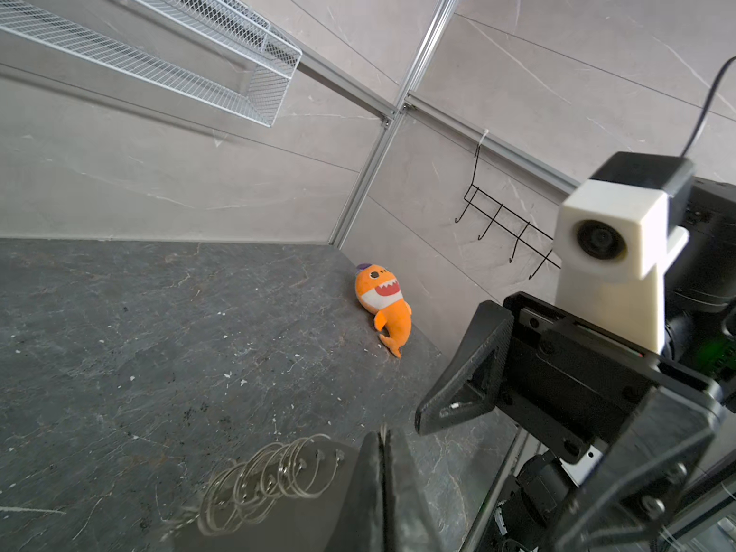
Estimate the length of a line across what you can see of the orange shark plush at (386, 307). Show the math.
True size ≈ 21.0 cm
Opposite edges: (364, 264), (405, 344)
Size in pixels = sqrt((405 - 364)^2 + (344 - 264)^2) = 90 px
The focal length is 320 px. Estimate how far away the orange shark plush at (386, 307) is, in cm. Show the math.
Depth = focal length * true size / size in pixels = 320 * 21.0 / 90 = 74.7 cm
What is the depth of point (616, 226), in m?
0.123
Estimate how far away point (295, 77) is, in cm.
67.5
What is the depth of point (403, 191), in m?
0.950
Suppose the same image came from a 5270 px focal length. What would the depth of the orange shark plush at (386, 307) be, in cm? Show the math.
Depth = focal length * true size / size in pixels = 5270 * 21.0 / 90 = 1229.7 cm
